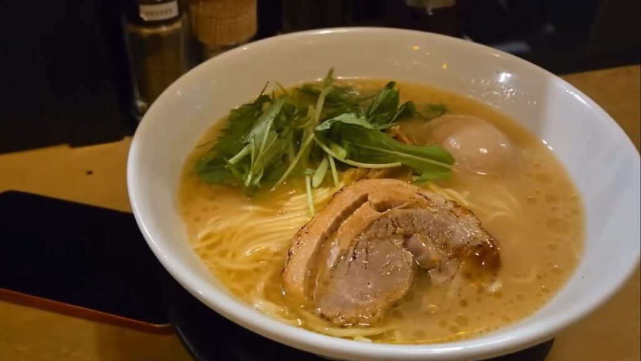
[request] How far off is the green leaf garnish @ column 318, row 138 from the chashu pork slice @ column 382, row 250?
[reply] 8 cm
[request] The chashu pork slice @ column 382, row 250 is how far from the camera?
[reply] 38 cm
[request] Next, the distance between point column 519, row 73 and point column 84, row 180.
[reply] 22 cm
